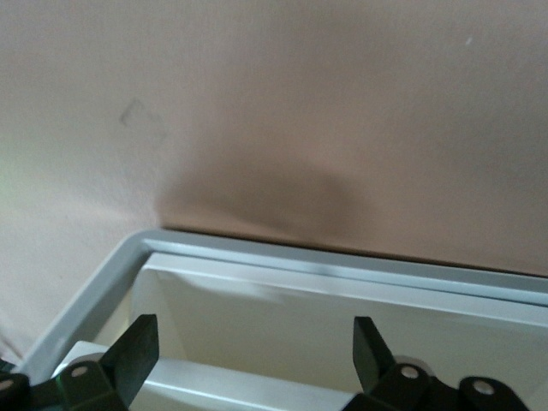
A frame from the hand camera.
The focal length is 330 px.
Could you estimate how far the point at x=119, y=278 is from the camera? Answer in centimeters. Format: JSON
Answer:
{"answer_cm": 19.1}
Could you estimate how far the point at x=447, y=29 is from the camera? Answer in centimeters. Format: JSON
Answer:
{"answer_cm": 11.9}
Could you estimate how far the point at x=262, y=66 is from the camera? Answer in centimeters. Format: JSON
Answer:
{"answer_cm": 14.3}
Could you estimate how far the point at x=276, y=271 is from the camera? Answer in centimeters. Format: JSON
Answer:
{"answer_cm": 19.3}
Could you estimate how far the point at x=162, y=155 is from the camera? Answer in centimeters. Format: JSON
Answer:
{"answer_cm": 18.5}
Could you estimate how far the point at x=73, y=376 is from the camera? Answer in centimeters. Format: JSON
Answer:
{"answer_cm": 10.3}
